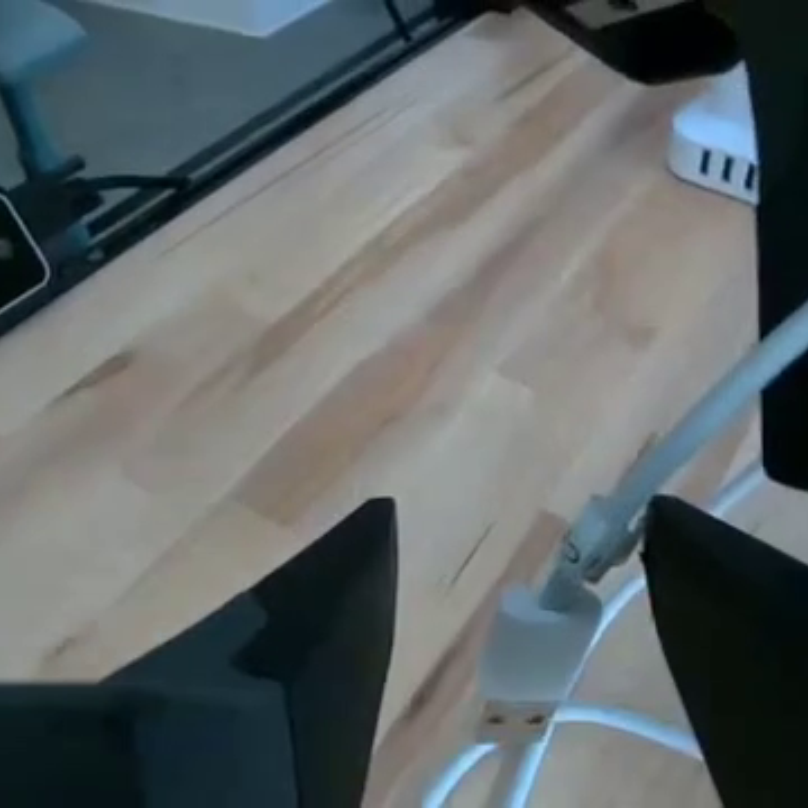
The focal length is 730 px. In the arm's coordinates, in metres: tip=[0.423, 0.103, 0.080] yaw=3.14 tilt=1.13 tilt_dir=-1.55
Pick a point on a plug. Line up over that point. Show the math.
Plug: pixel (530, 660)
Where the gripper would land: (523, 745)
Error right in the picture: about -0.001 m
Error up in the picture: about -0.018 m (measured in the arm's xy plane; from this camera angle, the point appears above the landing spot)
Picture right, in the arm's axes = (cos(yaw), sin(yaw)) = (cos(3.14), sin(3.14)) = (-1.000, 0.002)
Picture up, in the arm's axes = (-sin(yaw), cos(yaw)) = (-0.002, -1.000)
Move = error right * picture right + error up * picture up = -0.001 * (-1.000, 0.002) + (-0.018) * (-0.002, -1.000) = (0.001, 0.018) m
Target = tip + move = (0.423, 0.103) + (0.001, 0.018) = (0.424, 0.121) m
Length of the move = sqrt(0.001^2 + 0.018^2) = 0.018 m
Lined up to begin with (within 0.02 m)? 0.018 < 0.02, so yes
